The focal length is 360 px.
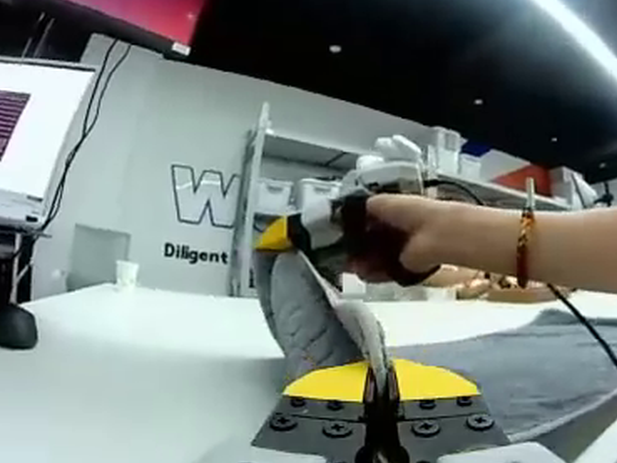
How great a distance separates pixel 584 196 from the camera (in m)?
1.712

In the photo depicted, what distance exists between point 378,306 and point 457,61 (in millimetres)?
2555

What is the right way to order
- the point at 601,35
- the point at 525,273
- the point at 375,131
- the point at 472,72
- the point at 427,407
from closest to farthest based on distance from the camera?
the point at 427,407 < the point at 525,273 < the point at 601,35 < the point at 472,72 < the point at 375,131

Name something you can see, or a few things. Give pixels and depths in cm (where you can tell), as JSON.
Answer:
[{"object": "taut strip", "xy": [318, 313]}, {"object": "stand", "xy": [4, 283]}, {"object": "grey towel", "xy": [554, 365], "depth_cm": 28.8}, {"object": "cup", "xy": [126, 278], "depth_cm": 89.8}, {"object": "white table", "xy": [50, 388]}]

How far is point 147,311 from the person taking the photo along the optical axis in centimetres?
64.1

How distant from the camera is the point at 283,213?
242.5 cm

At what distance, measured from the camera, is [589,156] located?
386.7cm

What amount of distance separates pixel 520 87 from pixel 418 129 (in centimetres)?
128.2

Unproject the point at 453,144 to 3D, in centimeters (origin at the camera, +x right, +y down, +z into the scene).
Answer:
(137.3, -82.9, 309.9)

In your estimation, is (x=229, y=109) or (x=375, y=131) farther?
(x=375, y=131)

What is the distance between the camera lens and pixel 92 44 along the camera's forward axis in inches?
89.65

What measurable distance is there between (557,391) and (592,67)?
11.841 feet

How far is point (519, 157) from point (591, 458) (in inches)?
200.57

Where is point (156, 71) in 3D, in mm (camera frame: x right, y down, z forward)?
(-1400, -1347, 2687)

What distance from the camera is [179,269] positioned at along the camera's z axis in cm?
270.0

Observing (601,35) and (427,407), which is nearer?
(427,407)

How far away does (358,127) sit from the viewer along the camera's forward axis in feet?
11.401

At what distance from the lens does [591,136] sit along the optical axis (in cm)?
339.1
